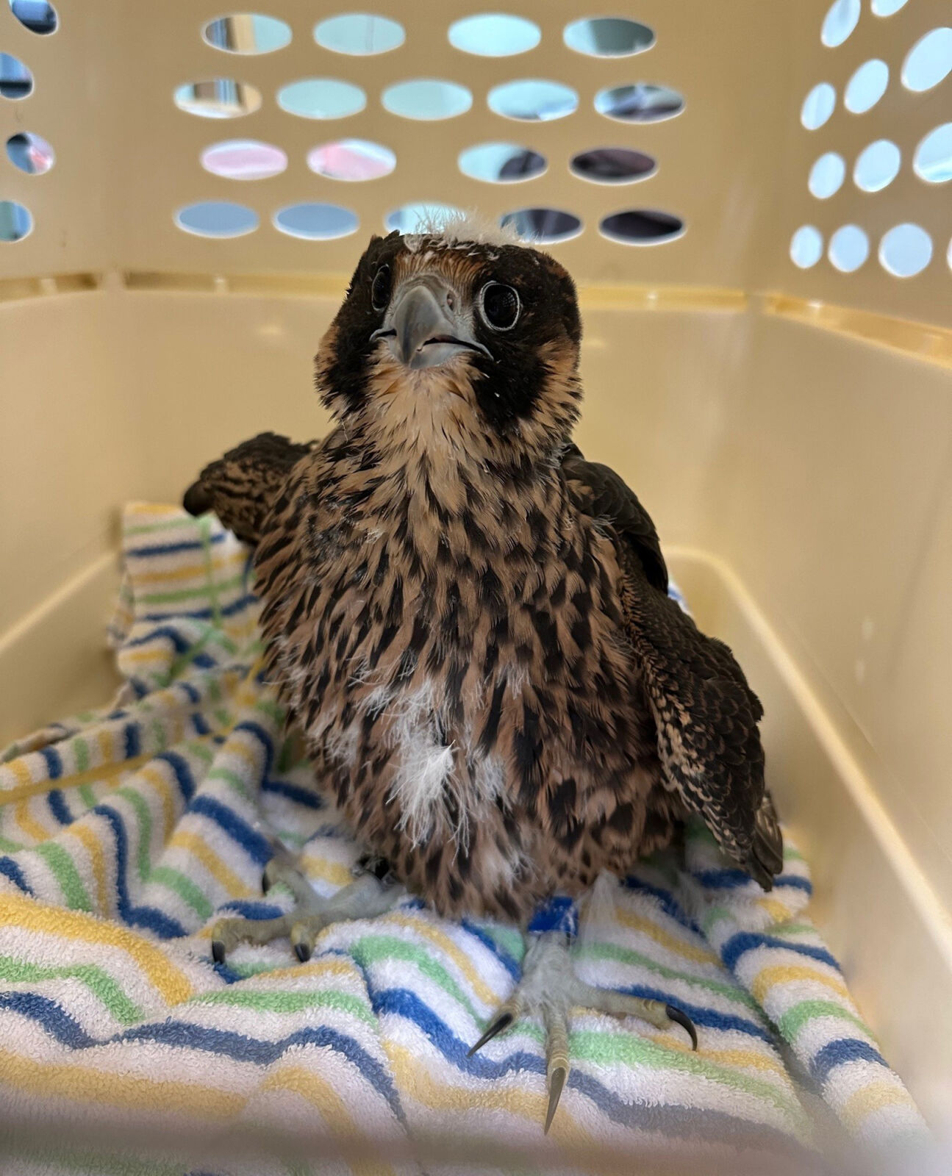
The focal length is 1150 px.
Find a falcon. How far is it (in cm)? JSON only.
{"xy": [481, 621], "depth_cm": 38.8}
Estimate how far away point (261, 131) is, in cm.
55.6
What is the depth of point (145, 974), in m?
0.40
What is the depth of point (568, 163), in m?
0.56
